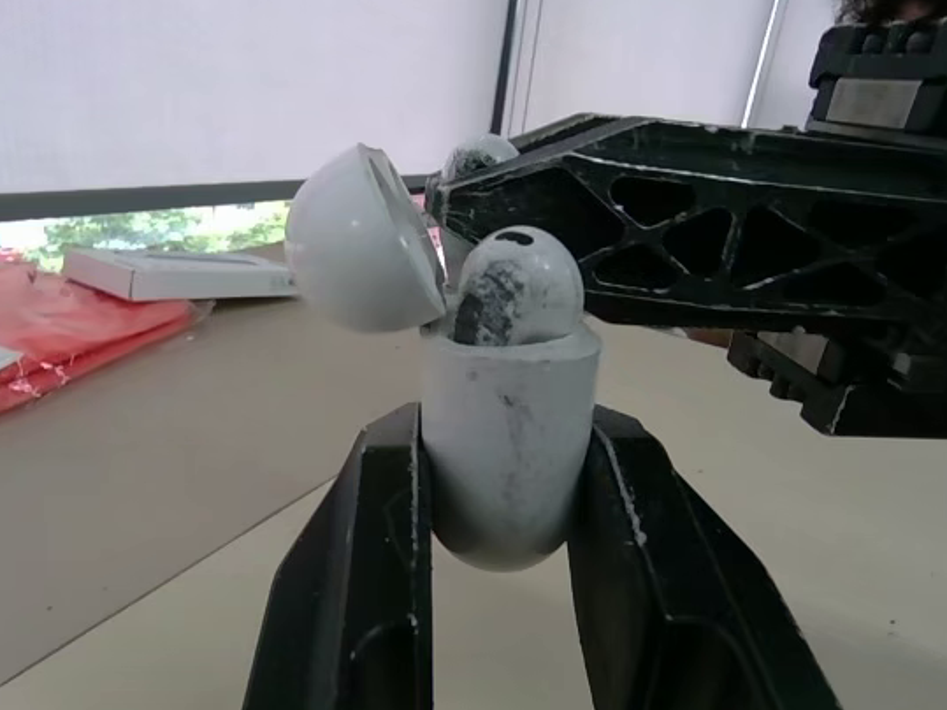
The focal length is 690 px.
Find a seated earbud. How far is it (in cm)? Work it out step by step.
Pixel: (519, 285)
Endpoints: (457, 286), (580, 286)
Apparent span = 580 − 457 = 123 px
Real span ≈ 1.3 cm
Distance = focal length × real span / apparent span = 690 × 1.3 / 123 = 7.3 cm
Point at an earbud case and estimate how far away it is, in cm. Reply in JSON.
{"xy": [508, 463], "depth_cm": 7.4}
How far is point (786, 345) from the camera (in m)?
0.124
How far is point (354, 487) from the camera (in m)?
0.071
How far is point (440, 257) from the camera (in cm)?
7.9
